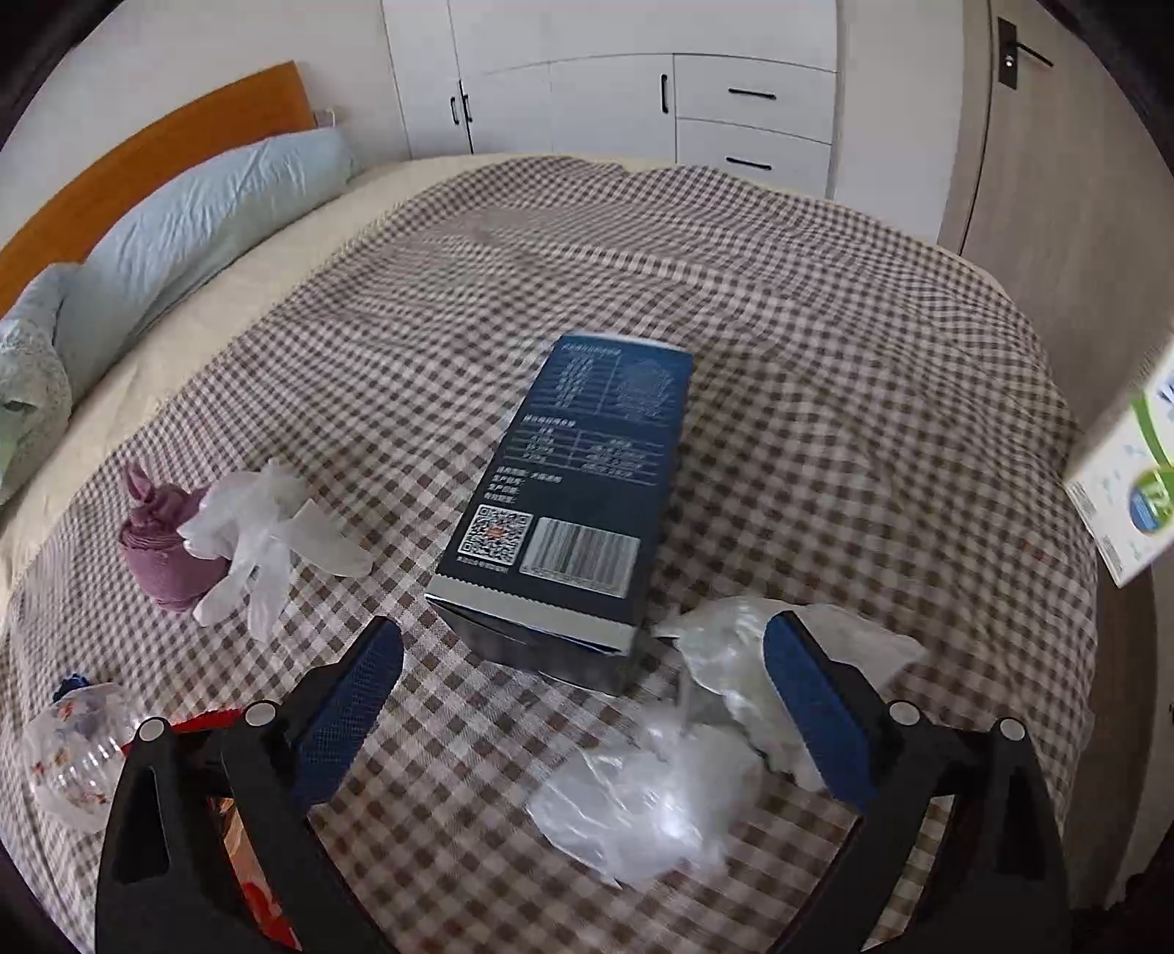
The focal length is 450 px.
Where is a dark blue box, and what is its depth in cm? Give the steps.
Pixel: (580, 485)
Edges: (479, 483), (660, 524)
Span in pixels = √((660 − 479)² + (524 − 483)²) = 186 px
Physical span ≈ 5.8 cm
Distance from the camera = focal length × physical span ÷ span in pixels = 450 × 5.8 ÷ 186 = 14.0 cm
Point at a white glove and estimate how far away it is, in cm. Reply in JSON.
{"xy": [265, 529], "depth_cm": 17.9}
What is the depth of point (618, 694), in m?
0.150
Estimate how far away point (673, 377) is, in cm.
17.0
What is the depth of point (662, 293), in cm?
31.6
